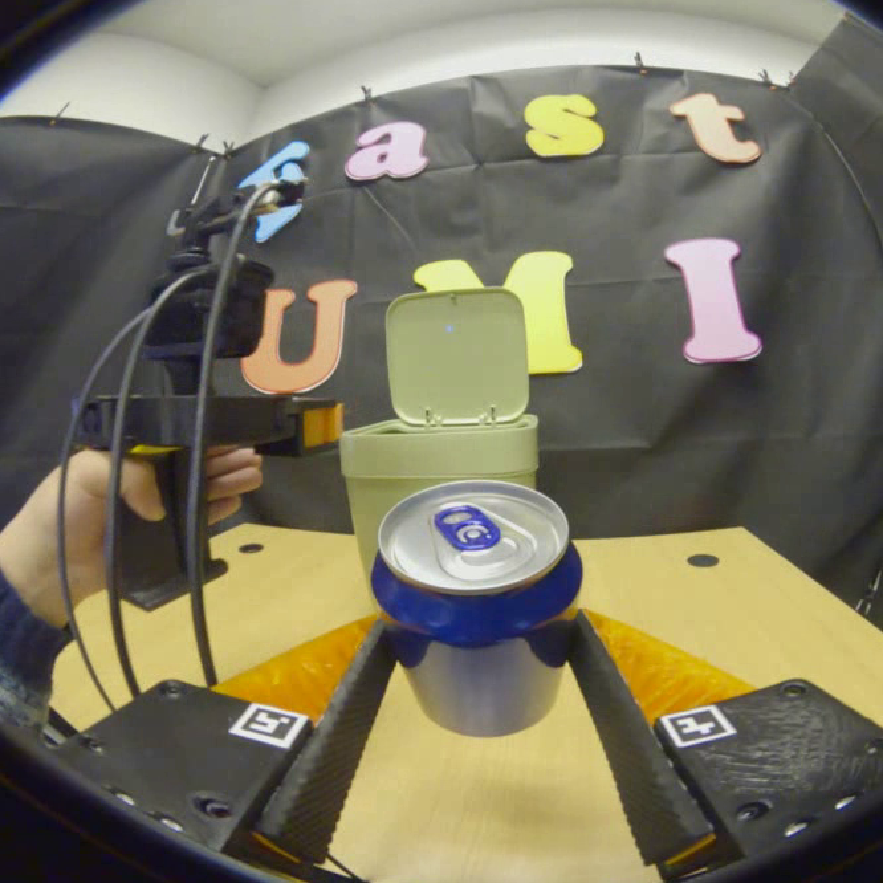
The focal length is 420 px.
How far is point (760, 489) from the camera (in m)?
0.738
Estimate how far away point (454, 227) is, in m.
0.864
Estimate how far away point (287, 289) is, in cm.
91.9
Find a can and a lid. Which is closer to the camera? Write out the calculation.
Can: pixel (479, 566), depth ≈ 10.6 cm
Lid: pixel (456, 328), depth ≈ 55.4 cm
Depths: 10.6 < 55.4
Answer: can
